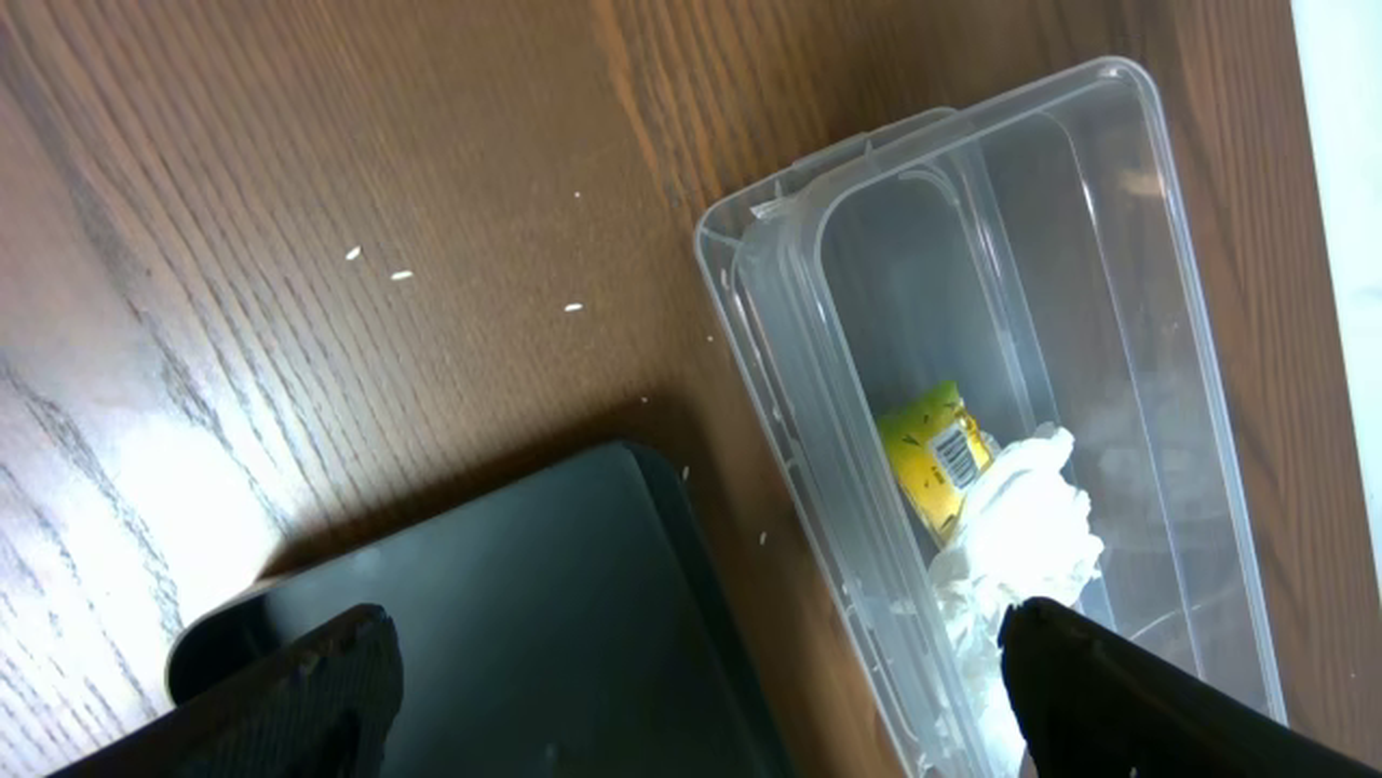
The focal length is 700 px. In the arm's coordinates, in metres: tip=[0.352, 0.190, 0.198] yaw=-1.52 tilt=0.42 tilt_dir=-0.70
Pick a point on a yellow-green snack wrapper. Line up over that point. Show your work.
Yellow-green snack wrapper: pixel (933, 444)
Going straight down, the gripper lands at: (547, 397)
Gap right in the picture ≈ 0.163 m
Gap up in the picture ≈ -0.021 m
Picture right, in the arm's axes = (cos(yaw), sin(yaw)) = (cos(-1.52), sin(-1.52)) = (0.051, -0.999)
Picture up, in the arm's axes = (-sin(yaw), cos(yaw)) = (0.999, 0.051)
Move = gap right × picture right + gap up × picture up = 0.163 × (0.051, -0.999) + (-0.021) × (0.999, 0.051) = (-0.013, -0.164) m
New position = tip + move = (0.352, 0.190) + (-0.013, -0.164) = (0.339, 0.026) m
Length of the move = √((-0.013)² + (-0.164)²) = 0.165 m
Lined up already (within 0.02 m)? 0.165 ≥ 0.02, so no
